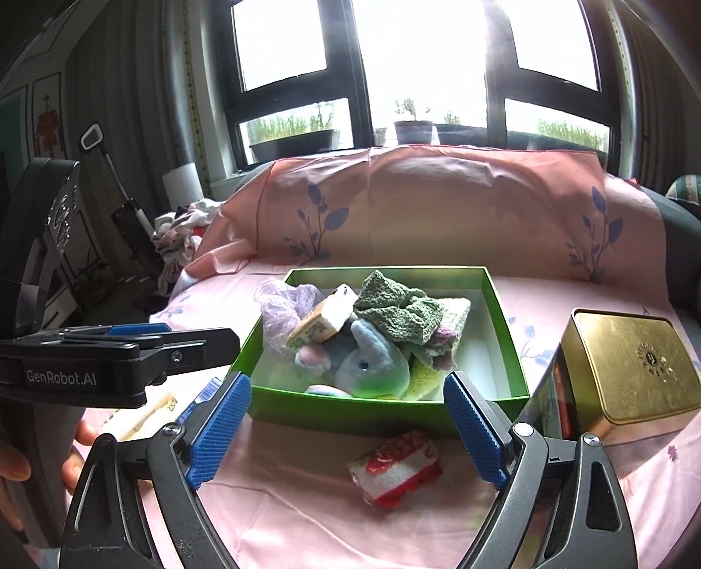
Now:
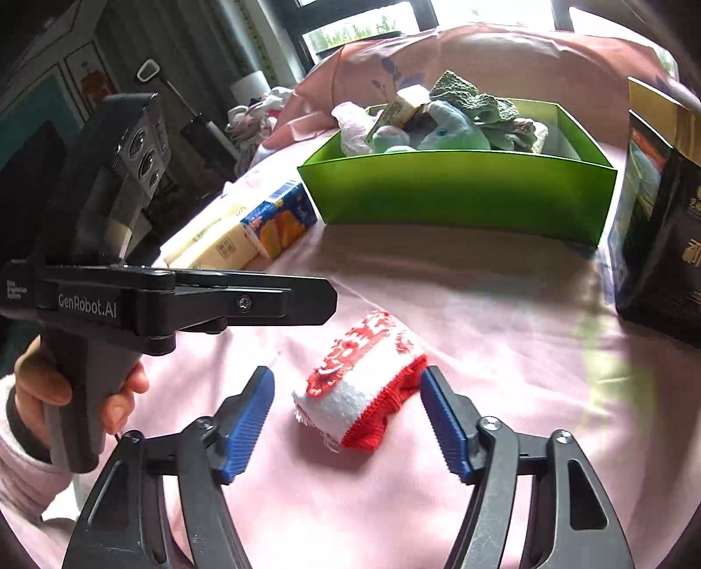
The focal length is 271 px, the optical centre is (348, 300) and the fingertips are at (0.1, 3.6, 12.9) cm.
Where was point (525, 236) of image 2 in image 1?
[435, 442]
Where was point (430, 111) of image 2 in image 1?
[354, 333]
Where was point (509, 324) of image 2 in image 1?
[415, 530]
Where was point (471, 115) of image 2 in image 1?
[394, 340]
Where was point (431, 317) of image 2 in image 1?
[353, 528]
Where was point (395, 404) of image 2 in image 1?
out of view
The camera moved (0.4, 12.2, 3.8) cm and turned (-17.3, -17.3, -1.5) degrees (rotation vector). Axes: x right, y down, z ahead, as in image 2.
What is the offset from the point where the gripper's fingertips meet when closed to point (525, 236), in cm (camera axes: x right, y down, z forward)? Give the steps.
Same point in image 1: (435, 442)
Lens distortion: too large to triangulate
Depth ~ 18.0 cm
Right of the camera ~ 14.3 cm
Down from the camera ~ -5.2 cm
From the fingertips = (right, down, depth) - fingertips = (14.3, -5.2, 18.0) - (0.1, 3.6, 12.9) = (14.2, -8.8, 5.1) cm
Between the fingers? no
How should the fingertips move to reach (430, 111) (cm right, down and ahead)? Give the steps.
Same point in image 1: (354, 333)
Lens distortion: too large to triangulate
Depth ~ 18.3 cm
Right of the camera ~ 7.1 cm
Down from the camera ~ -16.2 cm
From the fingertips = (right, down, depth) - fingertips = (7.1, -16.2, 18.3) - (0.1, 3.6, 12.9) = (7.0, -19.8, 5.4) cm
Between the fingers? no
